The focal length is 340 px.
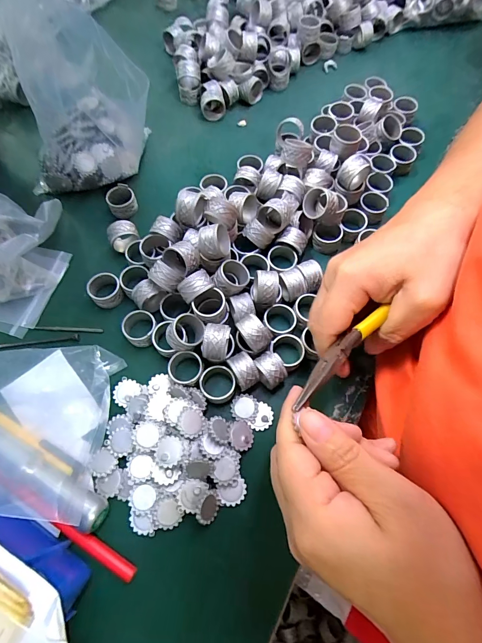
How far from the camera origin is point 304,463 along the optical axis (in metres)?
0.160

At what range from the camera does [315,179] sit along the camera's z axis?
313 millimetres

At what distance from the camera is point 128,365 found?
0.914 feet

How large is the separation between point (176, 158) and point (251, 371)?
0.907 ft

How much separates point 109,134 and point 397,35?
404 millimetres

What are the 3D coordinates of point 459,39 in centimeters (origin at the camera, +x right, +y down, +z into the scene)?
(29.3, -37.9, 45.3)

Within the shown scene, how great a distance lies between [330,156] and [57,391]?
318 mm

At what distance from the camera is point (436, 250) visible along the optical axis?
0.194 metres

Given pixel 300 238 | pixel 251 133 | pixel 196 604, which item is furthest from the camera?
pixel 251 133

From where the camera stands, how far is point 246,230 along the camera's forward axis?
307 mm

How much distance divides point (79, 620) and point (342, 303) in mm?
256

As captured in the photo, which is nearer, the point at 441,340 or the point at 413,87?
the point at 441,340

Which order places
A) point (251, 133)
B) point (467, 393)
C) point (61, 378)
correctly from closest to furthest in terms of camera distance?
point (467, 393)
point (61, 378)
point (251, 133)

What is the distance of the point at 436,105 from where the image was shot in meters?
0.400

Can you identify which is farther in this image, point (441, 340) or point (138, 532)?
point (138, 532)

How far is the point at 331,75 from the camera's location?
1.426 feet

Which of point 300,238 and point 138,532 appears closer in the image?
point 138,532

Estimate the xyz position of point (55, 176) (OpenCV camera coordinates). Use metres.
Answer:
(-0.189, -0.147, 0.343)

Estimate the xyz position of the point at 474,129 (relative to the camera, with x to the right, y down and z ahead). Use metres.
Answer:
(0.164, -0.135, 0.237)

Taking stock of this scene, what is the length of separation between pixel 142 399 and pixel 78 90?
1.283ft

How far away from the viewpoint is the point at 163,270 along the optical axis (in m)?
0.271

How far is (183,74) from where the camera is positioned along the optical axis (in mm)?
393

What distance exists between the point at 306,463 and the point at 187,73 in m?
0.433
